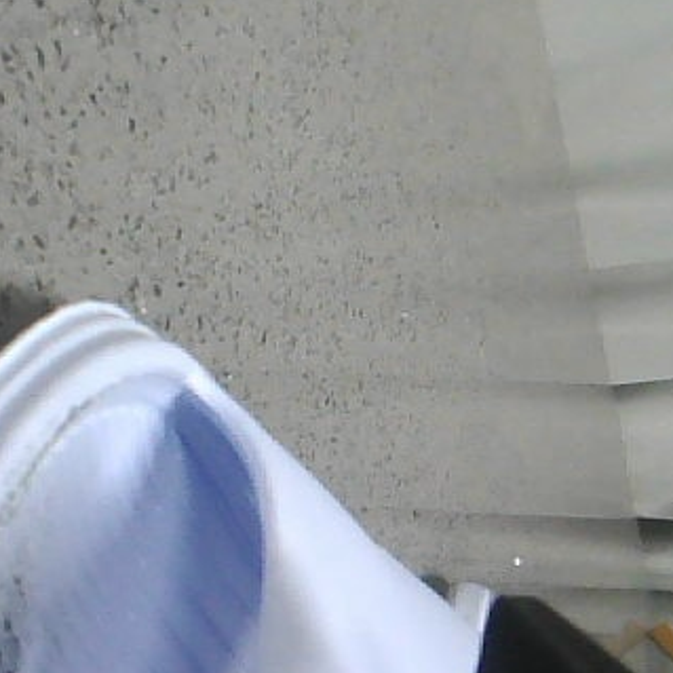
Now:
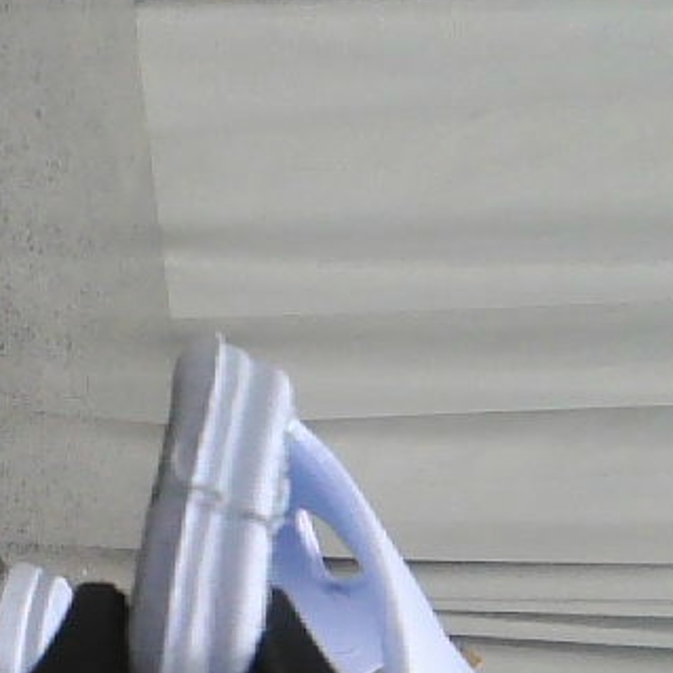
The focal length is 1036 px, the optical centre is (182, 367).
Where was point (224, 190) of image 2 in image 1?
[646, 119]
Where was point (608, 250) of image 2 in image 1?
out of view
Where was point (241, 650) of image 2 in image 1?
moved
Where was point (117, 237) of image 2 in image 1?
[524, 193]
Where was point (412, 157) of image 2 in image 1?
out of view
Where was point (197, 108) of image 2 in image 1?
[607, 32]
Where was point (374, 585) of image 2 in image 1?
moved
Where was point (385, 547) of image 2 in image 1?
moved
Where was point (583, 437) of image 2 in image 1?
out of view
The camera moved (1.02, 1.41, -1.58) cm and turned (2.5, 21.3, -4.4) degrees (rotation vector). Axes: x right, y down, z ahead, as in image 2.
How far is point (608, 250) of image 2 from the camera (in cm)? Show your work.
Same point in image 1: out of view, so can't triangulate
Depth by eye ≈ 72.4 cm
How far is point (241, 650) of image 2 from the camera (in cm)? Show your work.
Same point in image 1: it moved, so can't triangulate
Depth by eye ≈ 9.7 cm
